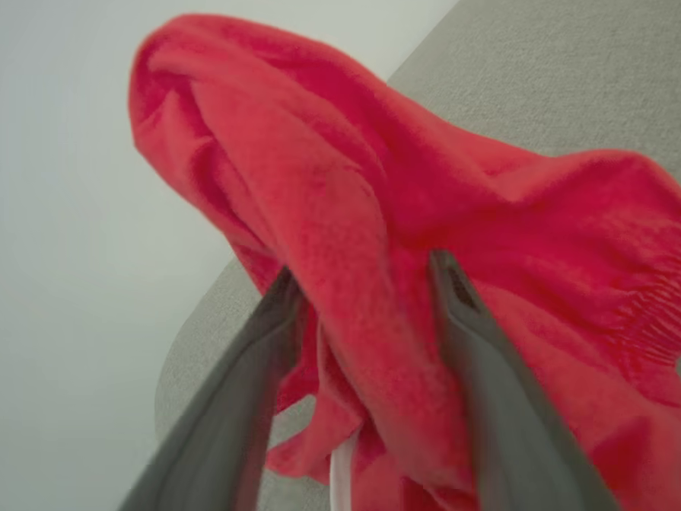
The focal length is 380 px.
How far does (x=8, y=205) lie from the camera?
0.32m

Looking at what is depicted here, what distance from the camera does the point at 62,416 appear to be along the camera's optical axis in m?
0.39

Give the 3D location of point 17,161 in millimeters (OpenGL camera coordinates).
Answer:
(-271, 79, -312)

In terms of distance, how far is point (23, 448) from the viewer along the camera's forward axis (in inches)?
14.65

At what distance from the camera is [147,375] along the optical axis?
0.43 metres

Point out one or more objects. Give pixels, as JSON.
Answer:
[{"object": "red garment", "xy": [396, 168]}]

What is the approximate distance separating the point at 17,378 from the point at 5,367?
0.050 feet

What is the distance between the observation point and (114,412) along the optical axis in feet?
1.37

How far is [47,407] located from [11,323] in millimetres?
102

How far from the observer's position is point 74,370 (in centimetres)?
37.4

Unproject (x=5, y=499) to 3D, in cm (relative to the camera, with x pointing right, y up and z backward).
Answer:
(-34.5, -25.2, -37.9)

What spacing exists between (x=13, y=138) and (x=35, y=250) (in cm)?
9.7

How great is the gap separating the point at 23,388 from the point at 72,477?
0.14 metres

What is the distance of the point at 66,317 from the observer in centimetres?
35.2

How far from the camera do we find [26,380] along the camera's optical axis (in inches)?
13.81
